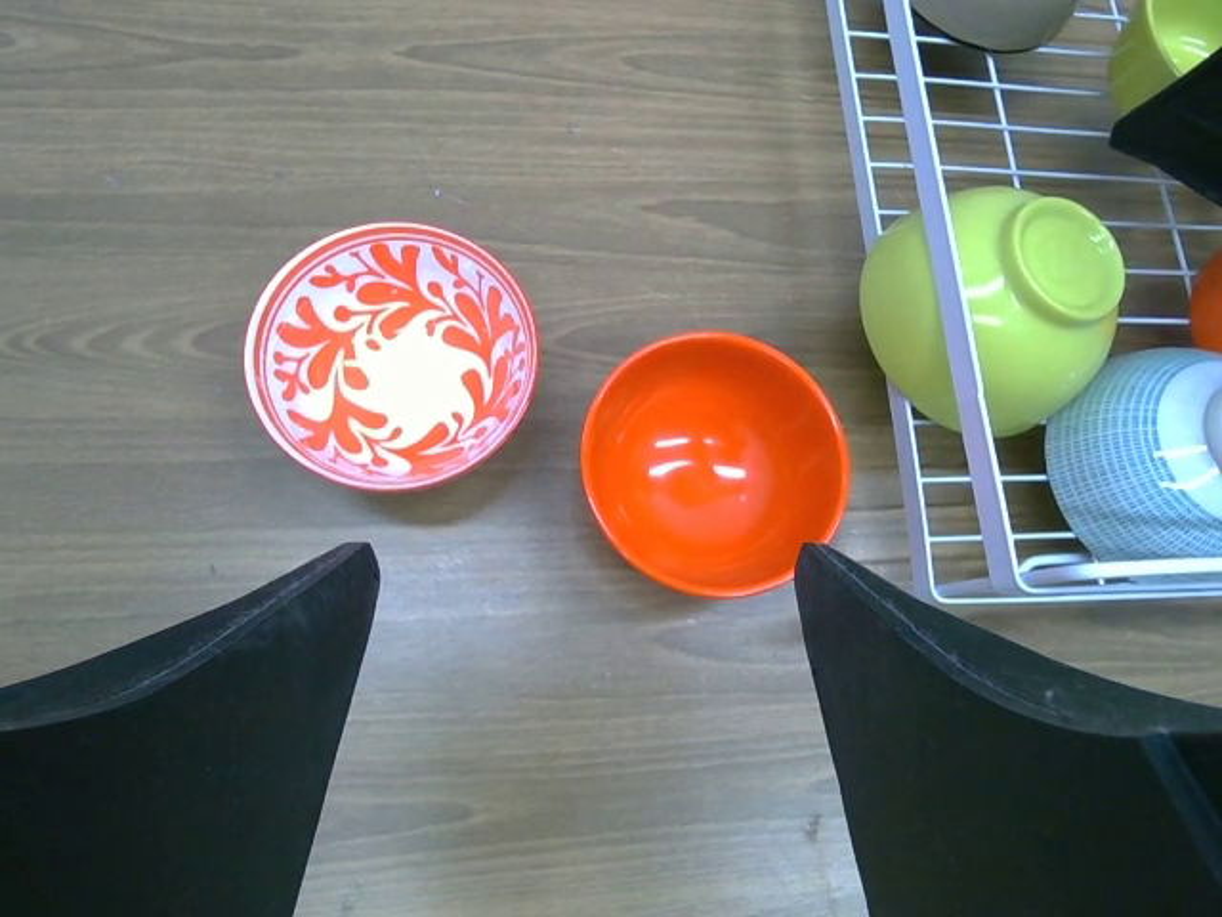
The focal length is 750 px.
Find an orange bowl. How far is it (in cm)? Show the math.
Location: (715, 447)
Opposite edges: (623, 554), (805, 372)
Apparent span = √((805 − 623)² + (554 − 372)²) = 257 px
Actual span ≈ 10.9 cm
Distance = focal length × actual span ÷ apparent span = 750 × 10.9 ÷ 257 = 31.8 cm
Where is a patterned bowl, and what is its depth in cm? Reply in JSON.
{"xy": [392, 339], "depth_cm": 34.0}
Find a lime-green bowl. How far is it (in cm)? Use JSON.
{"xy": [1169, 37], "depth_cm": 37.5}
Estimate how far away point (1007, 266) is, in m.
0.28
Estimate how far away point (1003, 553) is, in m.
0.26
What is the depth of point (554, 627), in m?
0.33
